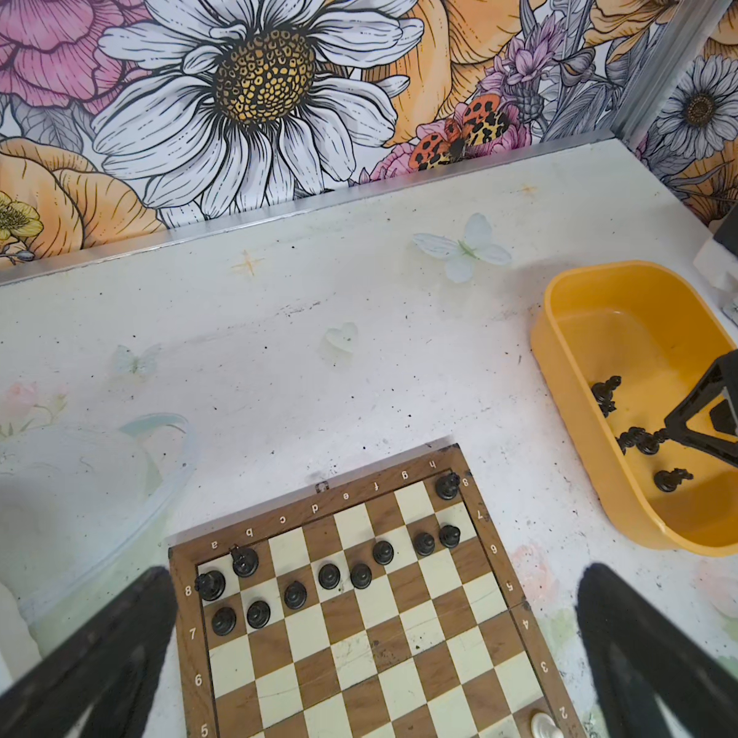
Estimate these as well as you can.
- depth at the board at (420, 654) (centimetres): 28.6
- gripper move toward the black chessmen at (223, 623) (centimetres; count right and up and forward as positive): (-10.3, -19.0, +11.5)
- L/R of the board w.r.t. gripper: right
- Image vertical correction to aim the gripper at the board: down
